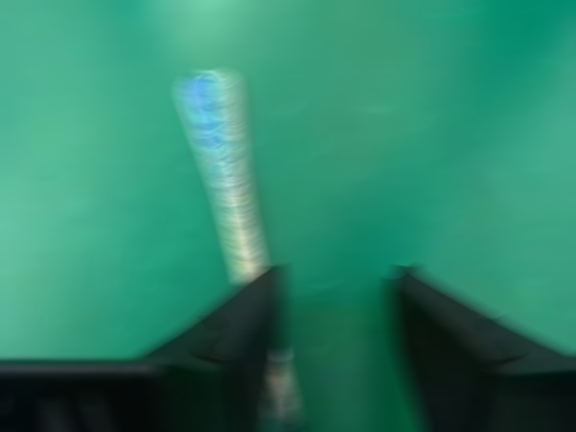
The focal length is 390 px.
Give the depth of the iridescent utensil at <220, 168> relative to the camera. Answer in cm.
~11.7 centimetres
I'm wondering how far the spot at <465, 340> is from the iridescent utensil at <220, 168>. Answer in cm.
~8.0 centimetres
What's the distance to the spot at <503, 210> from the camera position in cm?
~11.2 centimetres
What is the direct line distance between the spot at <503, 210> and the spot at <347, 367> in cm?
~6.4 centimetres
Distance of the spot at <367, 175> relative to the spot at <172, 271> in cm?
~6.3 centimetres
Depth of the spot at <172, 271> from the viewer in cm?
~10.9 centimetres
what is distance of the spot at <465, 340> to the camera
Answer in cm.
~6.5 centimetres
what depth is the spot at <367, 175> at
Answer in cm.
~11.7 centimetres
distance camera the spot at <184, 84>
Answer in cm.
~13.0 centimetres
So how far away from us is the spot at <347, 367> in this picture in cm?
~9.9 centimetres
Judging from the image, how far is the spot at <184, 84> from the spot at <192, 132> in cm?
~1.9 centimetres
